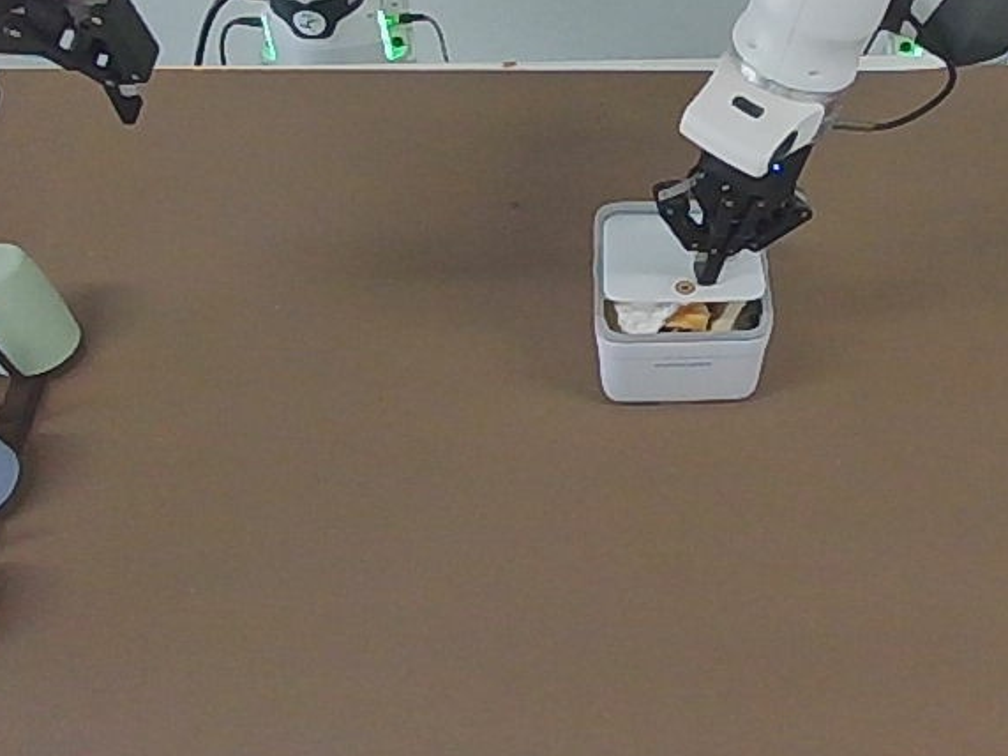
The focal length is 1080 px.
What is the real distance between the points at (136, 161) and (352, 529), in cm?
50.3
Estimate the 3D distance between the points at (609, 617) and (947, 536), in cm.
29.4
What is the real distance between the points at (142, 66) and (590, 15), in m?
1.40
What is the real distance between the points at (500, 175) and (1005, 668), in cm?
67.3
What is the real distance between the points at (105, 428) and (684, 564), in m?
0.53
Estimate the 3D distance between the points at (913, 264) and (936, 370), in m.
0.12
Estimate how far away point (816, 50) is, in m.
0.68
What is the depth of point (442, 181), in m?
1.14
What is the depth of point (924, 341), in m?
1.04
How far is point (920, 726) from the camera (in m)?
0.83
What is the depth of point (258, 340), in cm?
102.3
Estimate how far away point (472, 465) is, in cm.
95.3
